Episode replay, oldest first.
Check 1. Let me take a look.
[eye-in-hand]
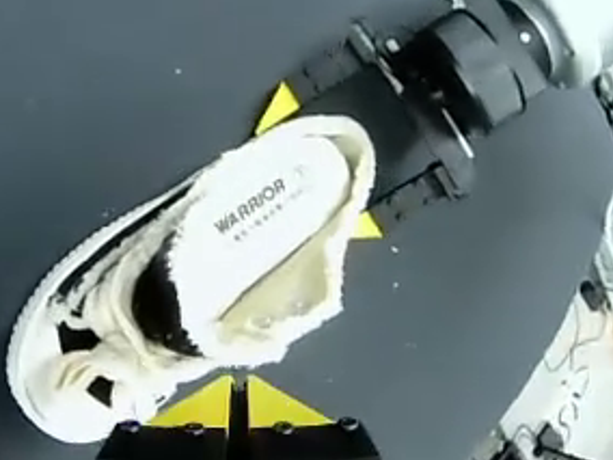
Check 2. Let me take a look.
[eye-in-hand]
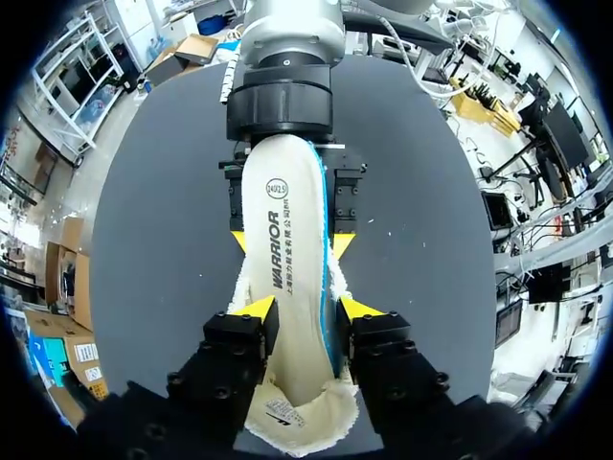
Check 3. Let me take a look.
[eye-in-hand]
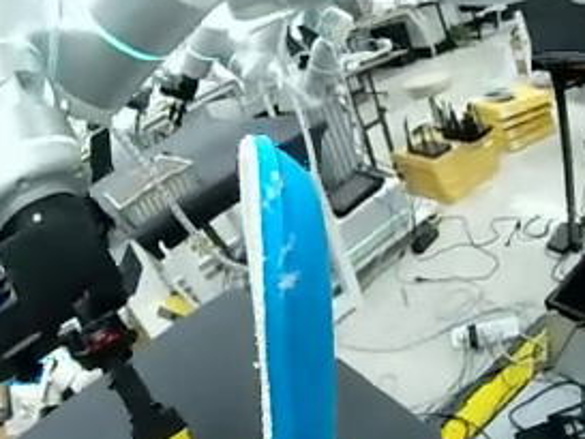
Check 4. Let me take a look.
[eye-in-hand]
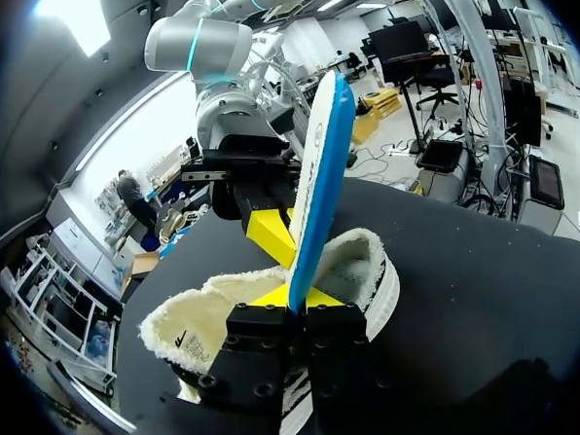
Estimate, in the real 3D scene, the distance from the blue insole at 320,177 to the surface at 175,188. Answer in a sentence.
The actual distance between the blue insole at 320,177 and the surface at 175,188 is close to 431.0 cm.

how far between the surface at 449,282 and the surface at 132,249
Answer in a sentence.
The estimated distance from the surface at 132,249 to the surface at 449,282 is 370.5 cm.

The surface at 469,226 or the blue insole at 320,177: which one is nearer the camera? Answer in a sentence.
Of the surface at 469,226 and the blue insole at 320,177, the shallower in depth is the blue insole at 320,177.

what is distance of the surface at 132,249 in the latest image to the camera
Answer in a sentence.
The camera's distance to the surface at 132,249 in the latest image comes out to 261.5 cm.

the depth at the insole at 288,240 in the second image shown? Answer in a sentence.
From the look of it, the insole at 288,240 in the second image shown is 11.0 cm from the camera.

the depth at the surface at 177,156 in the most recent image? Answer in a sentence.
The surface at 177,156 in the most recent image lies at roughly 383.2 cm from the camera.

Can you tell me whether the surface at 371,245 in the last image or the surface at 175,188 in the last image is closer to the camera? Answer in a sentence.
Measured from the camera, the closer of the surface at 371,245 in the last image and the surface at 175,188 in the last image is the surface at 371,245 in the last image.

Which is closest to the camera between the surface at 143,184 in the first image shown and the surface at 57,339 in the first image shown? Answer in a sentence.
Of the surface at 143,184 in the first image shown and the surface at 57,339 in the first image shown, the one in front from the camera's view is the surface at 57,339 in the first image shown.

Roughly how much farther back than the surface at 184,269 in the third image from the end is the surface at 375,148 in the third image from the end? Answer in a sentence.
The surface at 375,148 in the third image from the end is more remote from the camera than the surface at 184,269 in the third image from the end by 5.0 cm.

